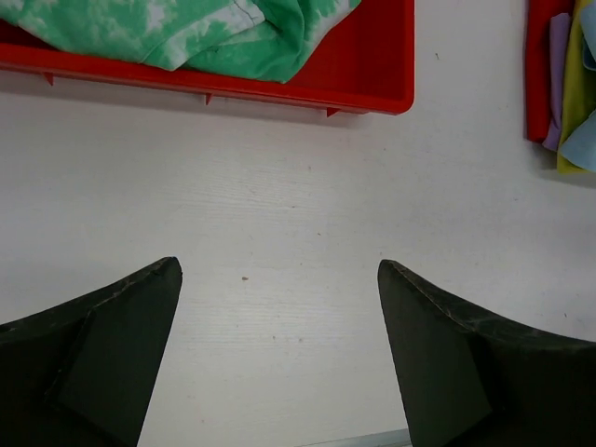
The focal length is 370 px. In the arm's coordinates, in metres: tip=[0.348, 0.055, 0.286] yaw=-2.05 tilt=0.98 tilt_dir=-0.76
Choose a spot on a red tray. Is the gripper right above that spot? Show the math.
Red tray: pixel (358, 72)
Spot straight below the gripper: (194, 250)
Error right in the image: about 0.195 m
Error up in the image: about 0.222 m
Image right, in the arm's axes = (cos(yaw), sin(yaw)) = (cos(-2.05), sin(-2.05)) = (-0.461, -0.887)
Image up, in the arm's axes = (-sin(yaw), cos(yaw)) = (0.887, -0.461)
Move = error right * image right + error up * image up = 0.195 * (-0.461, -0.887) + 0.222 * (0.887, -0.461) = (0.107, -0.275) m
Goal = tip + move = (0.348, 0.055) + (0.107, -0.275) = (0.455, -0.220) m
Distance to move = sqrt(0.107^2 + (-0.275)^2) = 0.295 m
Lined up (within 0.02 m)? 0.295 >= 0.02, so no
